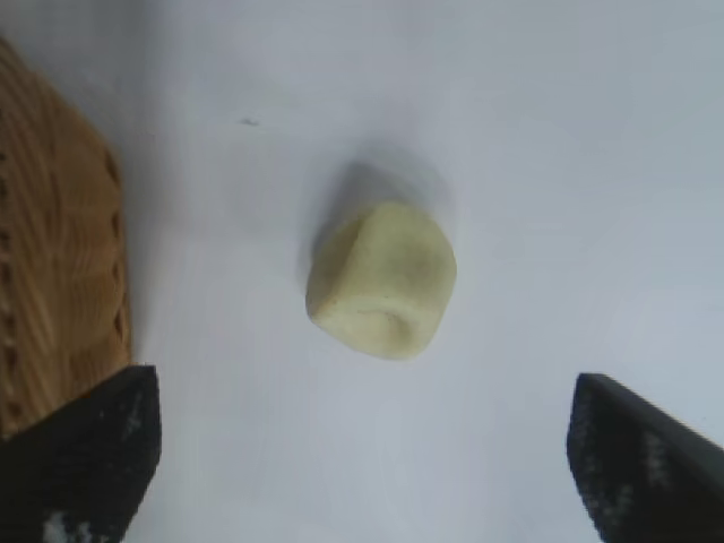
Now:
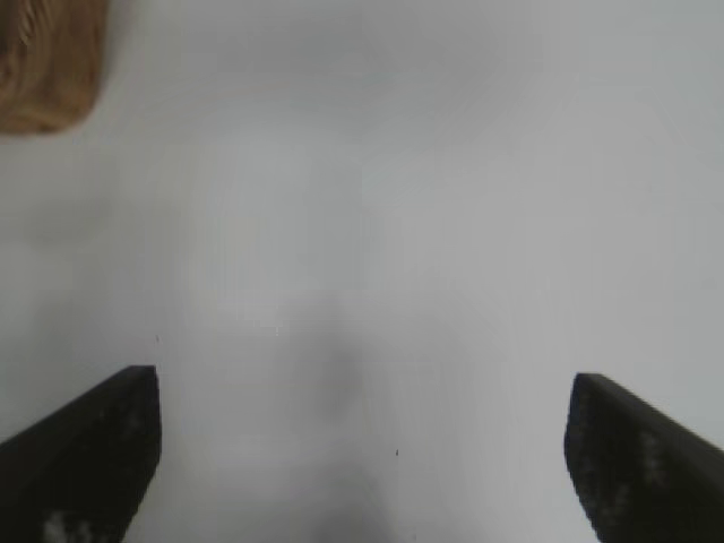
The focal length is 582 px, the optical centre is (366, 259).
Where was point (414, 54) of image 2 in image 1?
[570, 370]
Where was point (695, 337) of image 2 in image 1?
out of view
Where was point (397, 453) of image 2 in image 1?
out of view
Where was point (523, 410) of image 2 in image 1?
out of view
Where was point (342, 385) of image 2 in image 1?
out of view
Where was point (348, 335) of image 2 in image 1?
out of view
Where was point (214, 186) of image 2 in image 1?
[317, 521]
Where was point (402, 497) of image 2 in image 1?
out of view
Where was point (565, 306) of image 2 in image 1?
out of view
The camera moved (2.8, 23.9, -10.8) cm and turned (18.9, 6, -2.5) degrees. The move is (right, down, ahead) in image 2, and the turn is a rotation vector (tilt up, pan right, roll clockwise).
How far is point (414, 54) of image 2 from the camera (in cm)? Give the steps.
In image 1: (570, 370)
Lens distortion: small
Corrected for the turn = (570, 370) rotated by (-18.9, -6, 2.5) degrees = (515, 592)
Shift in y = 592 - 54 = 538 px
Pixels from centre = 592 - 259 = 333 px
Depth = (focal length * move down - pixels from centre * move ahead) / shift = (582 * 23.9 - 333 * (-10.8)) / 538 = (13909.8 - (-3596.4)) / 538 = 17506.2 / 538 = 32.5 cm
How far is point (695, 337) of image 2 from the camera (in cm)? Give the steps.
In image 1: out of view, so can't triangulate
Estimated depth: about 31.2 cm
